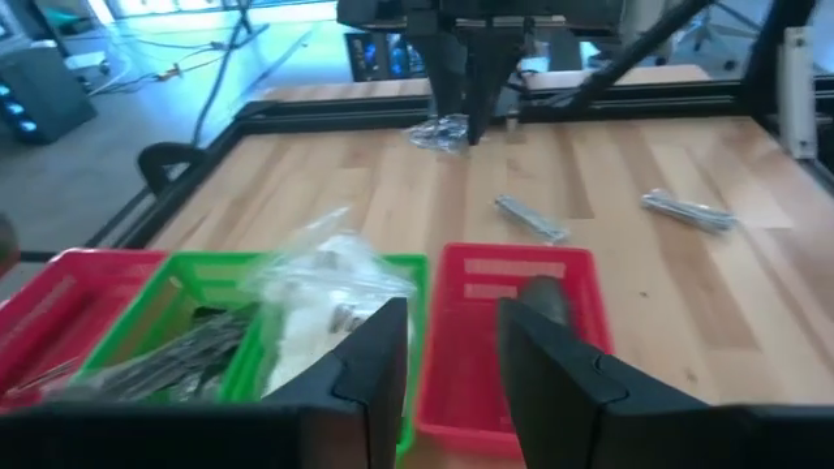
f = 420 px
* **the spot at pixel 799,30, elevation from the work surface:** 10 centimeters.
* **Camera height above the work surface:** 29 centimeters.
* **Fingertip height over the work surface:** 20 centimeters.
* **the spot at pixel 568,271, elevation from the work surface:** 4 centimeters.
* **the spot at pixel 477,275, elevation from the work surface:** 3 centimeters.
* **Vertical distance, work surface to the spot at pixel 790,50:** 9 centimeters.
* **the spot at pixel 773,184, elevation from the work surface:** 0 centimeters.
